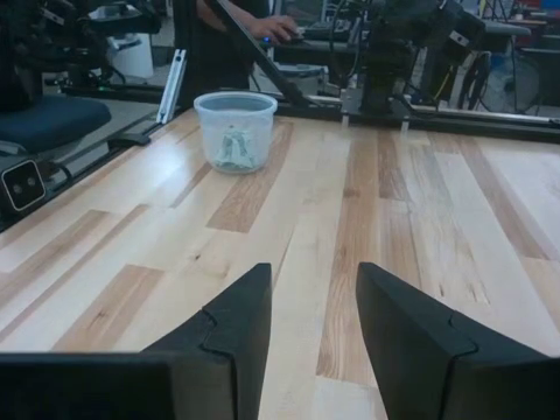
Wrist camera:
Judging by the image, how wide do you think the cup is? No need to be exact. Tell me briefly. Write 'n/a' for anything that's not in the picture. Measured across, the cup comes to 87 millimetres.
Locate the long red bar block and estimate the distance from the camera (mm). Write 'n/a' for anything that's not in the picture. n/a
